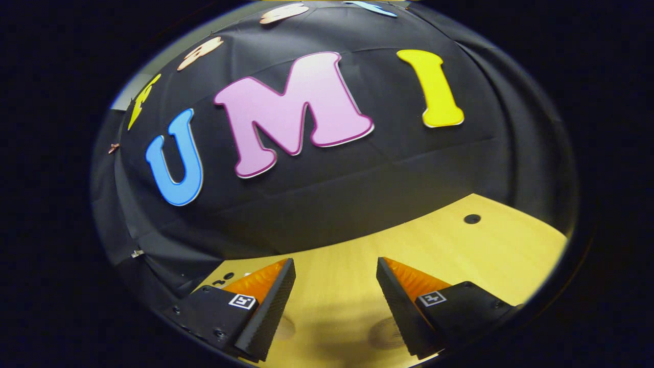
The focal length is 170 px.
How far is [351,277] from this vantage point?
328 mm

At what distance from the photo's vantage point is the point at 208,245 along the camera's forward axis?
0.471 metres

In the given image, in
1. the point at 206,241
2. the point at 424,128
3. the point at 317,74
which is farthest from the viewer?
the point at 206,241

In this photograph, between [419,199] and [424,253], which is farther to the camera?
[419,199]

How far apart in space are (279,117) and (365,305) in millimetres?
482

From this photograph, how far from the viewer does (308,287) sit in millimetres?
327

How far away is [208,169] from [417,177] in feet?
1.902

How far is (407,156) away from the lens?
38.6cm

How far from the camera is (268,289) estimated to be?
0.089 m

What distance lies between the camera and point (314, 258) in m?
0.453

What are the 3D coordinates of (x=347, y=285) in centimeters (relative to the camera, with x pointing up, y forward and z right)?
(-23.9, 30.3, 4.1)

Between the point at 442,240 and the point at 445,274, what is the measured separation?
0.398 feet

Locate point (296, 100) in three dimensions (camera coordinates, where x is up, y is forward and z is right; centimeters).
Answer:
(23.3, 32.2, -7.4)

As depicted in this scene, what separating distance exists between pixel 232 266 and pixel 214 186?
0.353m

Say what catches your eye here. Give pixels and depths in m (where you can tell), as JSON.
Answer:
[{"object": "desktop", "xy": [449, 240], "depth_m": 0.304}, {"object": "coaster", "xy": [386, 335]}]

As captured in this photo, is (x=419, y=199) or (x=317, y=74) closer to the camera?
(x=317, y=74)

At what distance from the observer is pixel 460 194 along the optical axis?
1.438 ft

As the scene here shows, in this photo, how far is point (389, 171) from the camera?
401 millimetres
